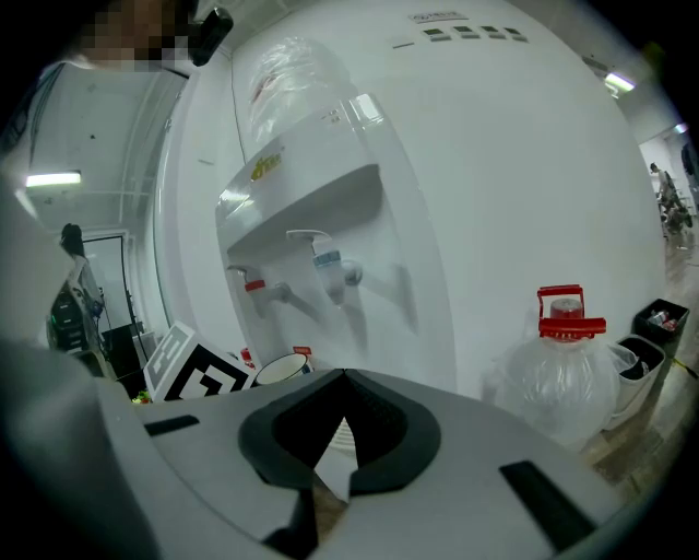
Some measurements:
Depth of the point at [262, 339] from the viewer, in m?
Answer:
0.244
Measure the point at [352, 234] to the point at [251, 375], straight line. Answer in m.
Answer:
0.172
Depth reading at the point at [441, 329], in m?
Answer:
0.139
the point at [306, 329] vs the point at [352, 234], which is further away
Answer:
point at [306, 329]
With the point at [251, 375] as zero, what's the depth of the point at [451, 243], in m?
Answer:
0.161
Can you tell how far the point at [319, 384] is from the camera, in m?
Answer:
0.080
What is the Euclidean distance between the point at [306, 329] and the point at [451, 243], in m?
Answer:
0.306
